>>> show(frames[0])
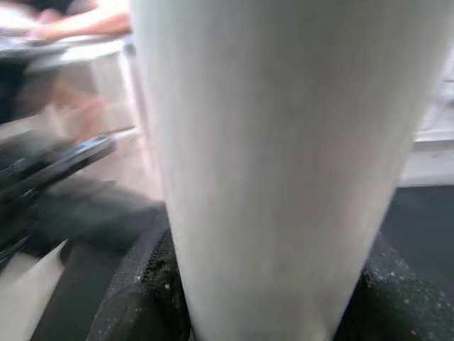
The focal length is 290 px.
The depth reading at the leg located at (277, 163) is 2 inches.
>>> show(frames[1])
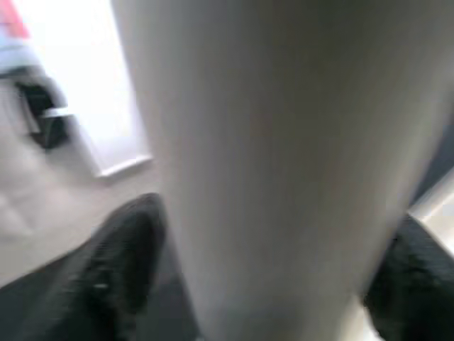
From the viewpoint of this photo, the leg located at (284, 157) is 2 inches away.
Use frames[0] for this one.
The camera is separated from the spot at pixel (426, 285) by 2 inches.
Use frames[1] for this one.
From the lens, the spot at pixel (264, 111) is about 2 inches away.
